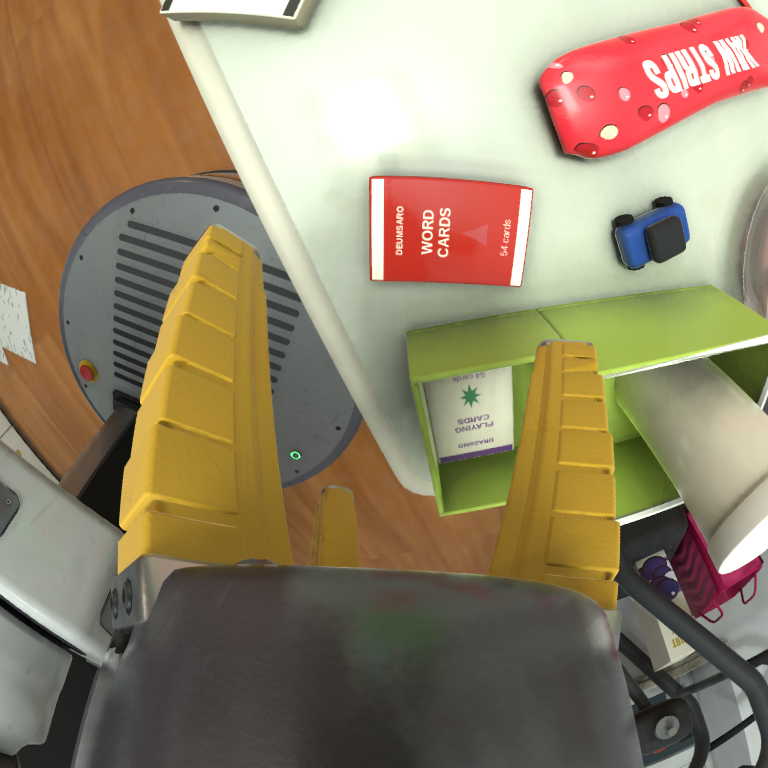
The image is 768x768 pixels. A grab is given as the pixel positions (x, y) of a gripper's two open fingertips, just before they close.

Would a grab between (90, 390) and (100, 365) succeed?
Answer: No

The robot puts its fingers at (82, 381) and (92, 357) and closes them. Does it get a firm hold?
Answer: Yes

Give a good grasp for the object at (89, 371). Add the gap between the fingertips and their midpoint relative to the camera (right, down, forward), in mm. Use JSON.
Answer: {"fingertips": [[74, 357], [101, 385]], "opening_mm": 73, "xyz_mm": [-526, -22, 498]}

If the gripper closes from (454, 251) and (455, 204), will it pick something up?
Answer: No

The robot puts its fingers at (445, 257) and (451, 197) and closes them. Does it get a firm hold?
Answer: No

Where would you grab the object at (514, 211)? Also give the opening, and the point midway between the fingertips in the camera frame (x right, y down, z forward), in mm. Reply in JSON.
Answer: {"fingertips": [[444, 291], [451, 160]], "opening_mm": 80, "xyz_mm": [38, -91, 197]}

